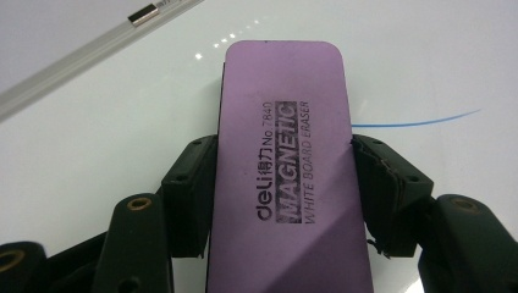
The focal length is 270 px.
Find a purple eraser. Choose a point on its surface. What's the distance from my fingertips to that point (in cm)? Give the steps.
Where the fingertips would meet: pixel (281, 164), depth: about 11.4 cm
Purple eraser: pixel (288, 244), depth: about 7.8 cm
Forward = object depth - fingertip depth = 7.8 - 11.4 = -3.6 cm
Right of the fingertips: about -0.1 cm
Down from the fingertips: about 2.1 cm
Straight-line distance = sqrt(forward^2 + right^2 + down^2) = sqrt((-3.6)^2 + (-0.1)^2 + 2.1^2) = 4.2 cm
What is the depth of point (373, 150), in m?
0.080
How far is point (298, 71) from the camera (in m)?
0.100
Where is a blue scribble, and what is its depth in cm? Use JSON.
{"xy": [441, 120], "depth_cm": 13.1}
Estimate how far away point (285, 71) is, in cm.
10.0
